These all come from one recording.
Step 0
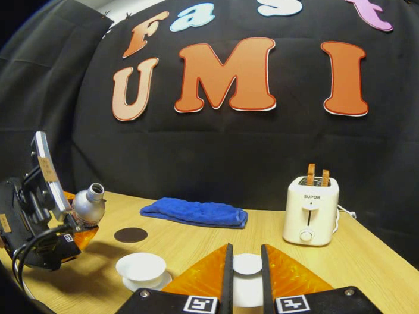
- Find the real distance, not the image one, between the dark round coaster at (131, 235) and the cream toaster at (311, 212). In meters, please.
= 0.467
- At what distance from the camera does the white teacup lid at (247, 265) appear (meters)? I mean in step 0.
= 0.109
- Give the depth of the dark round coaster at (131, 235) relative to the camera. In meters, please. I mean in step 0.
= 0.461
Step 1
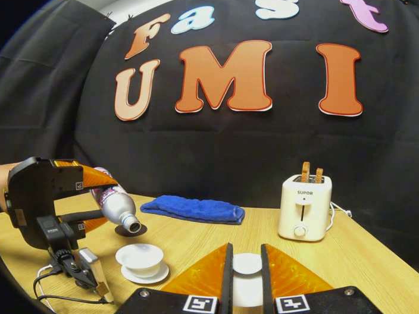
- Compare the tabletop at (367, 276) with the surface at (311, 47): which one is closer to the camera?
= tabletop at (367, 276)
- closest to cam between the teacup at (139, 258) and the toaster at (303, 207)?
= teacup
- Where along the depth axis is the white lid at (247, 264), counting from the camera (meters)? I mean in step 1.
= 0.111
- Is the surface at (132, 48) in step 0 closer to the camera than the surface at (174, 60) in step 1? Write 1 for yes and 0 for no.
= 0
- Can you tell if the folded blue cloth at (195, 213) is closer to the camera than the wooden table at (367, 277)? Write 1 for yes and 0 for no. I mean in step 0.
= 0
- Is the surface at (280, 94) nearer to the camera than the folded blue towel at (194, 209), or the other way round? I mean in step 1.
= surface at (280, 94)
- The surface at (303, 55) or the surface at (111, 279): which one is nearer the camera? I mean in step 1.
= surface at (111, 279)
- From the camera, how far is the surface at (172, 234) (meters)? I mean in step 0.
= 0.480
